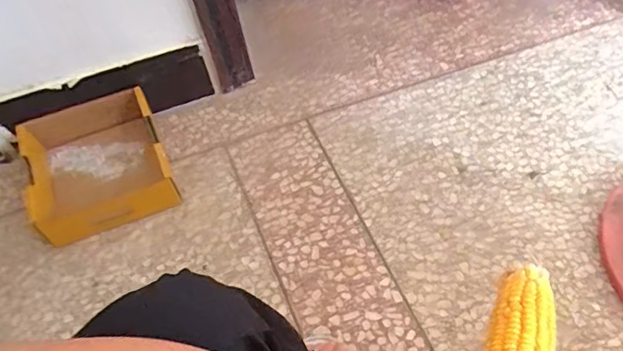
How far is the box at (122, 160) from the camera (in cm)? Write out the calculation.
Edge pixels: (23, 198), (164, 148)
True span ≈ 28.2 cm
Span in the image = √((164 − 23)² + (198 − 148)²) = 150 px
Focal length ≈ 510 px
Depth = focal length × true span ÷ span in the image = 510 × 28.2 ÷ 150 = 95.9 cm
